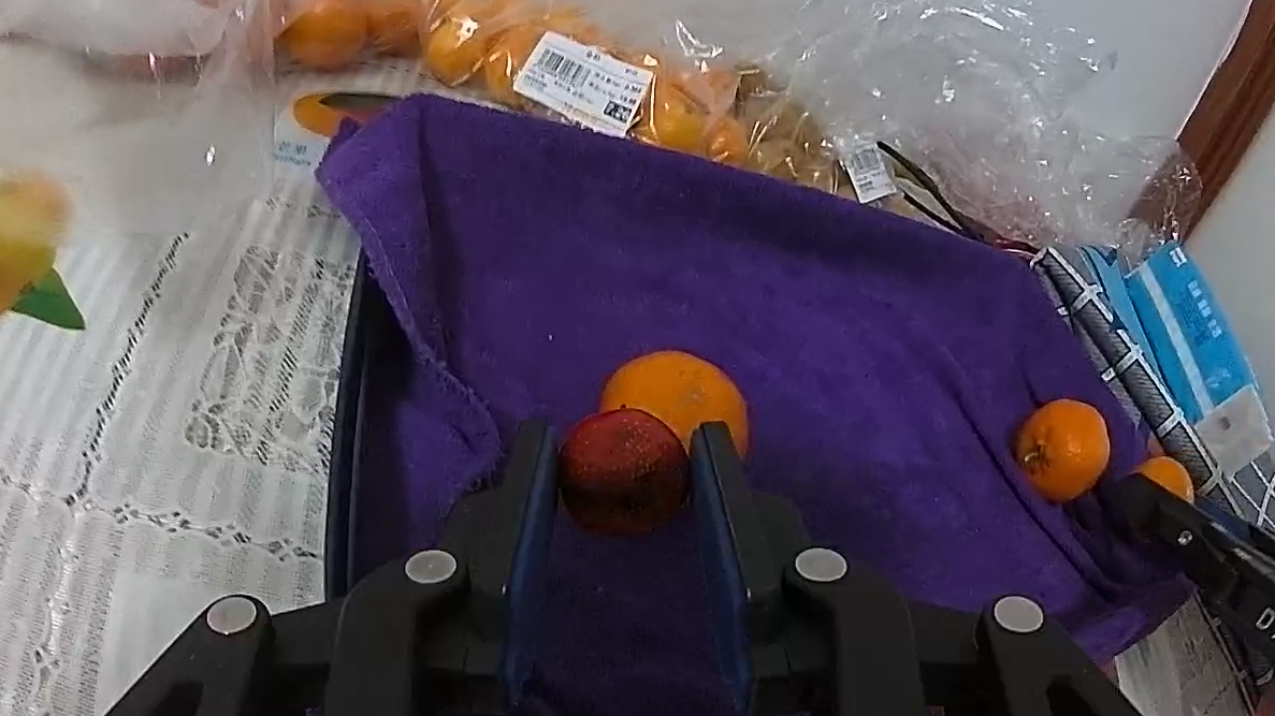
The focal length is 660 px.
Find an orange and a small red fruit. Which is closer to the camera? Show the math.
Orange: pixel (682, 388), depth ≈ 16.5 cm
Small red fruit: pixel (625, 470), depth ≈ 11.3 cm
Depths: 11.3 < 16.5
Answer: small red fruit
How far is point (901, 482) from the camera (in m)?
0.210
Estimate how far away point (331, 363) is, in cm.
16.9
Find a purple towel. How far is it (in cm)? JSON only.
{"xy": [741, 280], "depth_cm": 26.4}
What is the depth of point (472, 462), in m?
0.141
